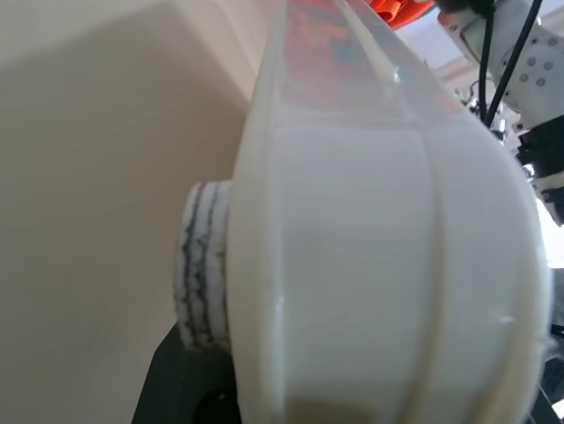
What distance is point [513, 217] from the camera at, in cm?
approximately 6.0 cm
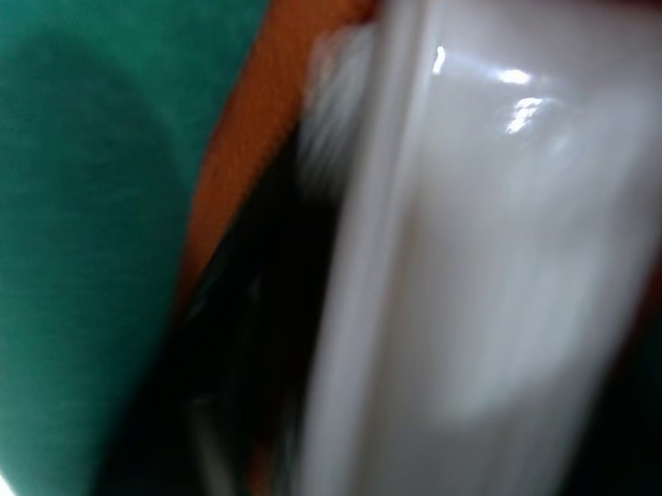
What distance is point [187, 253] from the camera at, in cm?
approximately 6.9 cm
